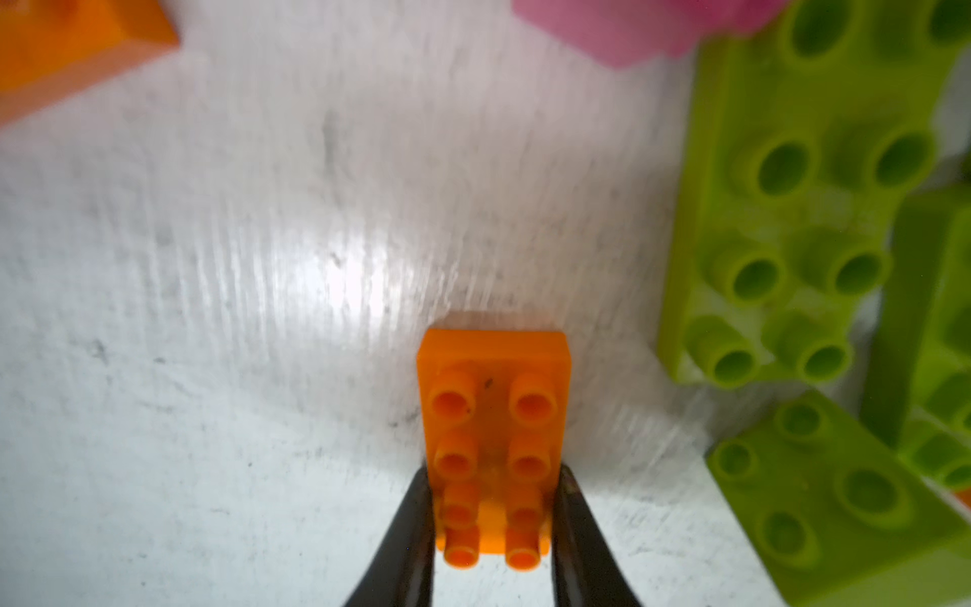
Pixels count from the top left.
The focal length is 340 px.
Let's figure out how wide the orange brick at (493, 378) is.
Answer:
Somewhere near 32 millimeters.
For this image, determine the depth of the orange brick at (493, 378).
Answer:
It's roughly 73 millimeters from the lens.
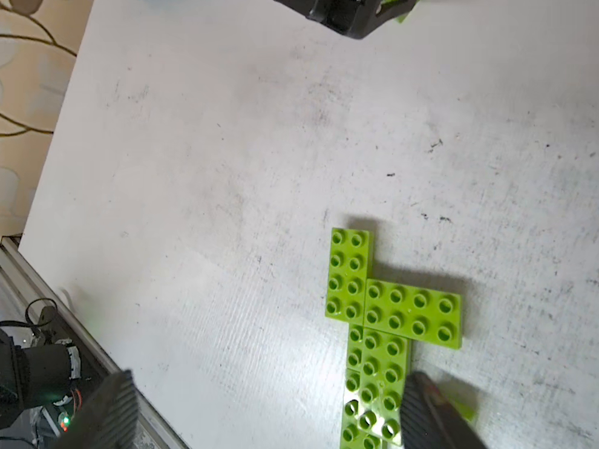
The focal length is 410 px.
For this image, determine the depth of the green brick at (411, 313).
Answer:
It's roughly 272 millimeters from the lens.
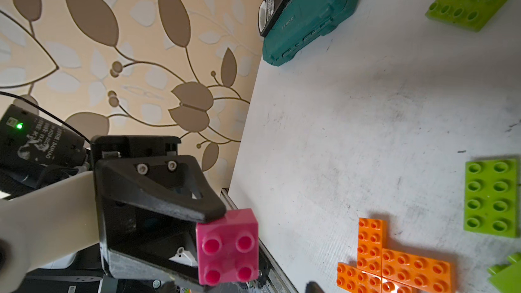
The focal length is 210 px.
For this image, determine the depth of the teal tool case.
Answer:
It's roughly 379 millimeters from the lens.
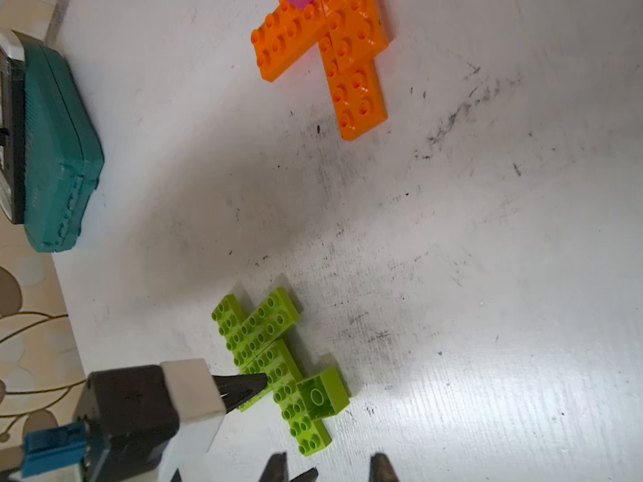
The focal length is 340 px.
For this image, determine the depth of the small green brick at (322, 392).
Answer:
It's roughly 269 millimeters from the lens.
